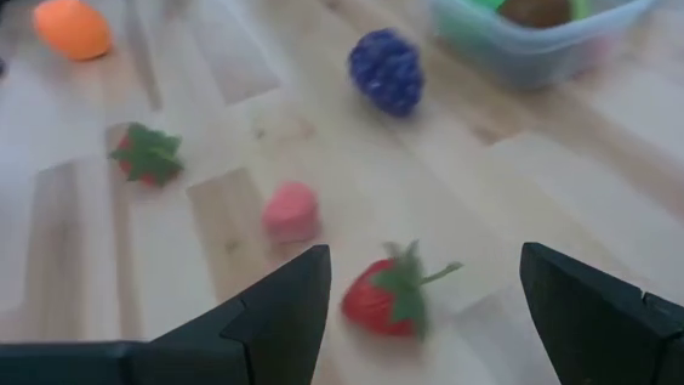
What horizontal-and-vertical displacement aligns the gripper with the strawberry at (x=387, y=298) (cm)? Reply in plain English.
Answer:
Along its own axes, the gripper should go toward the strawberry at (x=387, y=298) by 1.1 centimeters left and 3.8 centimeters down.
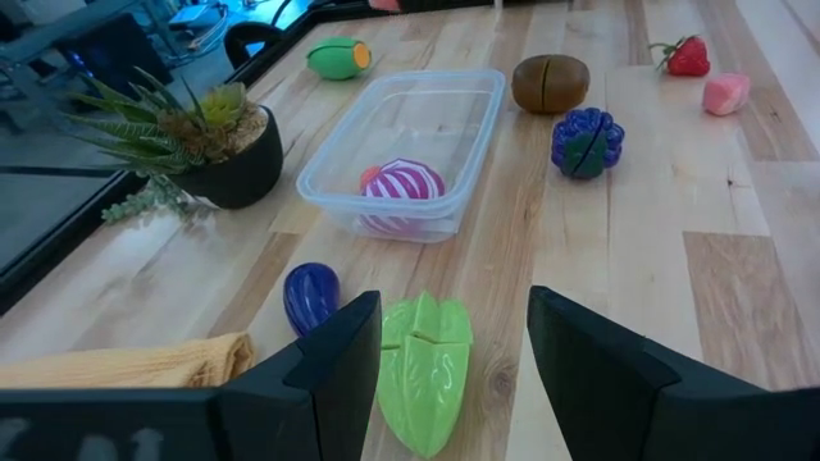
What horizontal-and-vertical displacement aligns the gripper with the tupperware at (x=456, y=122) (cm)? Reply in plain English.
Answer:
Along its own axes, the gripper should go toward the tupperware at (x=456, y=122) by 3.0 centimeters right and 2.1 centimeters up.
